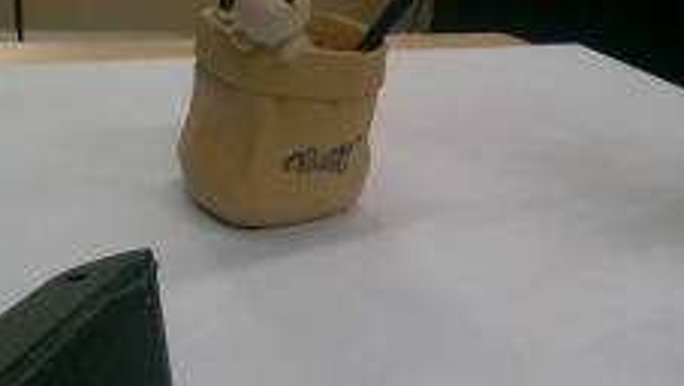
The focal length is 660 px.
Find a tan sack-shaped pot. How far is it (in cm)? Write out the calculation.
Position in the image: (272, 146)
Edges: (191, 104), (370, 133)
Apparent span = sqrt((370 - 191)^2 + (133 - 104)^2) = 181 px
True span ≈ 7.5 cm
Depth = focal length * true span / apparent span = 660 * 7.5 / 181 = 27.3 cm
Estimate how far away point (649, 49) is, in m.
1.120
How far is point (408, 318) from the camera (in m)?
0.250
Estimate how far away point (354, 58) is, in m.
0.259
